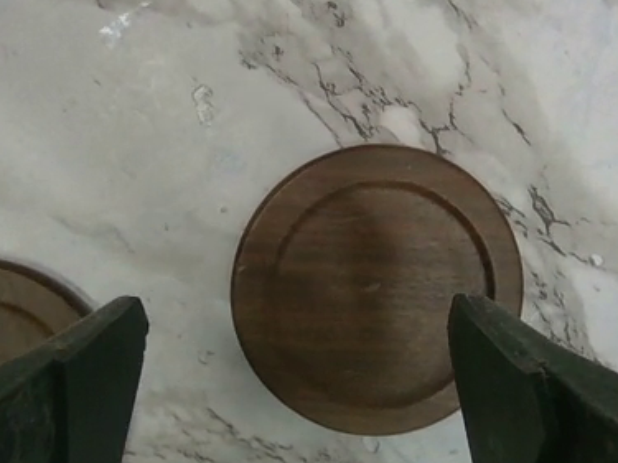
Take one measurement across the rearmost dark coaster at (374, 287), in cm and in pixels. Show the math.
Real size ≈ 9.0 cm
Opposite edges: (294, 411), (449, 162)
Size in the image = √((449 − 294)² + (411 − 162)²) = 293 px
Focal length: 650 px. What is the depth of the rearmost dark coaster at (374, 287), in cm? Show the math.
Depth = focal length × real size ÷ size in the image = 650 × 9.0 ÷ 293 = 20.0 cm
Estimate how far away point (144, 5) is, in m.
0.191
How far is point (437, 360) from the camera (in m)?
0.202
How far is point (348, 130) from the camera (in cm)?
19.9
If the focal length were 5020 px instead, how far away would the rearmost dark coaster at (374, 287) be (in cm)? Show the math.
Depth = focal length × real size ÷ size in the image = 5020 × 9.0 ÷ 293 = 154.2 cm
